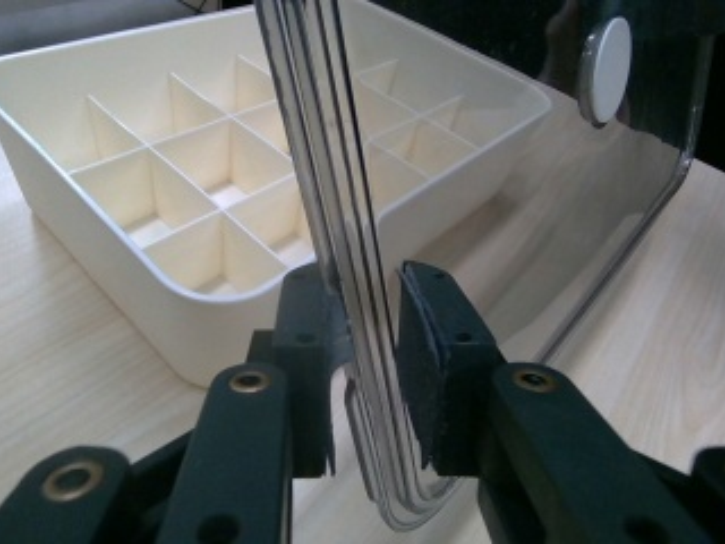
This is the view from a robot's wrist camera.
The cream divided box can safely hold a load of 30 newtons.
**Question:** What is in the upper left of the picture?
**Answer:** A cream box with square compartments

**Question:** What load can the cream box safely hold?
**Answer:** It can safely hold 30 newtons.

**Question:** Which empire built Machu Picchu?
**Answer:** The Inca Empire

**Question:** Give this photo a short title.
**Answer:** Robot gripper at work on a tabletop

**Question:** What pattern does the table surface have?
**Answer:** It has a pale, light wood-grain pattern.

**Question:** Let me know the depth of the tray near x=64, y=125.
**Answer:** 27.2 cm.

